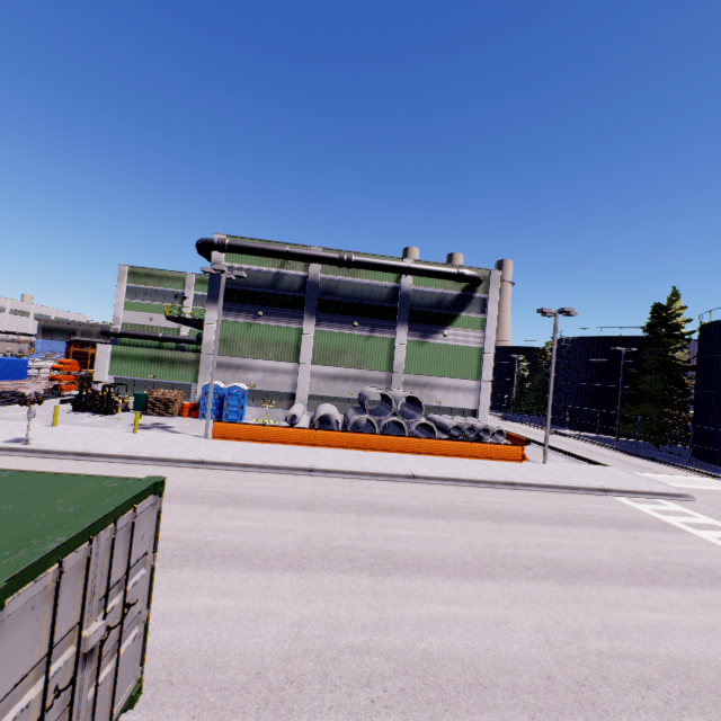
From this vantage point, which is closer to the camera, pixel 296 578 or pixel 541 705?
pixel 541 705

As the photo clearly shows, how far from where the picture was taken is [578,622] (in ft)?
26.1

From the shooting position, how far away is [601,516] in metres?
15.0

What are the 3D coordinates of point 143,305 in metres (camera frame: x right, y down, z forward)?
(-26.83, -6.76, 44.59)

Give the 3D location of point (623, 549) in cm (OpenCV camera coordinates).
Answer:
(874, 627, 1198)

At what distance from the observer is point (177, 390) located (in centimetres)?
2967

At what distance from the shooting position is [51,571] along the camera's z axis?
2.47 metres

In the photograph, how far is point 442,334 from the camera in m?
31.9

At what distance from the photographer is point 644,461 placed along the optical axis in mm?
29172

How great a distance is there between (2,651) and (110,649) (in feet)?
5.43

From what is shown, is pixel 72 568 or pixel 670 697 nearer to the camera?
pixel 72 568

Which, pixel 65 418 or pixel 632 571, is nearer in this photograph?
pixel 632 571

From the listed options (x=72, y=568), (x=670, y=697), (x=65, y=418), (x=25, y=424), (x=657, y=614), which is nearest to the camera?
(x=72, y=568)

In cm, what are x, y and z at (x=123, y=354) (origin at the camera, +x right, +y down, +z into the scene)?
(-1920, -50, 2919)

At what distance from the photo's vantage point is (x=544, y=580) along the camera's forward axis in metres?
9.53

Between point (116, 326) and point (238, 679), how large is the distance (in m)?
48.3

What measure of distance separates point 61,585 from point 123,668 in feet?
6.07

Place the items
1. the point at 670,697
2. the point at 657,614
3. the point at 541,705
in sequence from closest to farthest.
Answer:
the point at 541,705
the point at 670,697
the point at 657,614

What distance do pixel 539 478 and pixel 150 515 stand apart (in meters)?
19.9

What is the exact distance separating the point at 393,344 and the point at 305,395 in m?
8.77

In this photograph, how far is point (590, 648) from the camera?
7.17 meters

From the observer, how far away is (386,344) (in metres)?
31.4

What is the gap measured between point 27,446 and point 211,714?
1671 centimetres
